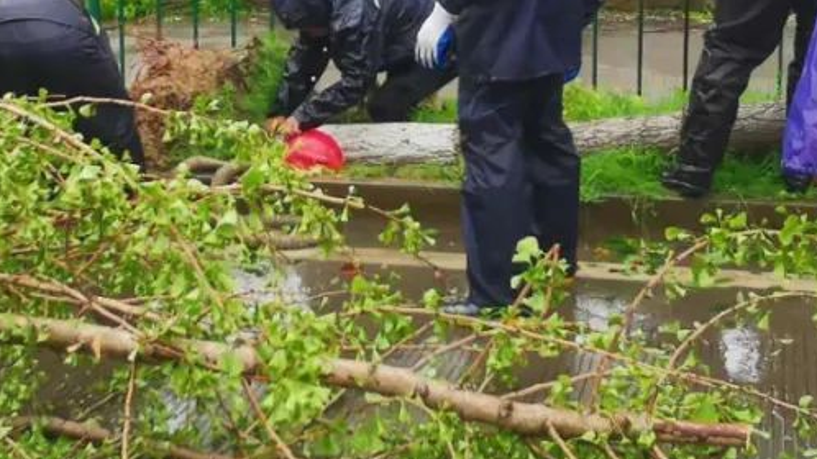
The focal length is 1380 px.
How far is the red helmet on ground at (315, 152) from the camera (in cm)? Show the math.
Opposite edges: (284, 156), (345, 156)
True size ≈ 26.1 cm
Apparent size = 345 - 284 = 61 px
Distance = focal length · true size / apparent size = 1380 · 26.1 / 61 = 590.5 cm
